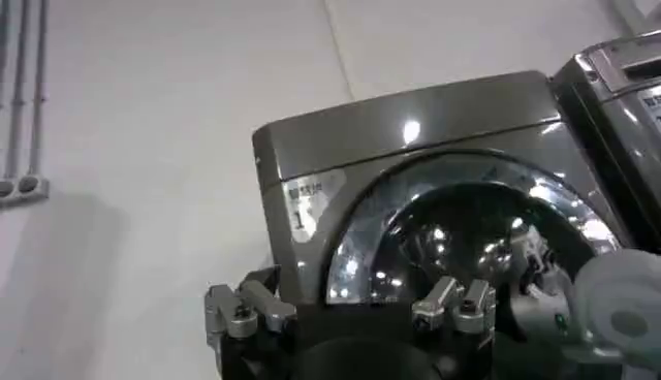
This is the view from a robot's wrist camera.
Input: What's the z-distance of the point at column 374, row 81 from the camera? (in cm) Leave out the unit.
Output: 174
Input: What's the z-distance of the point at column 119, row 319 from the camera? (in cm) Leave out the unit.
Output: 129
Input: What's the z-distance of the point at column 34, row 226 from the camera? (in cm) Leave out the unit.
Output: 141
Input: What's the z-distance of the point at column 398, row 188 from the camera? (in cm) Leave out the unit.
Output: 65
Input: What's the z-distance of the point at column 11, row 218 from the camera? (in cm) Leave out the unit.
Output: 142
